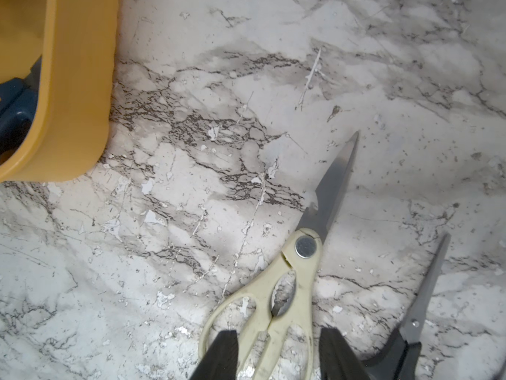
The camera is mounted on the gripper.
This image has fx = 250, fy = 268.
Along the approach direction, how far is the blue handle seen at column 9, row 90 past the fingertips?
0.137 m
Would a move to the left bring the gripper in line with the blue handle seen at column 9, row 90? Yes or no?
Yes
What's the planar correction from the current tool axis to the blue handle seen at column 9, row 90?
0.198 m left, then 0.077 m up
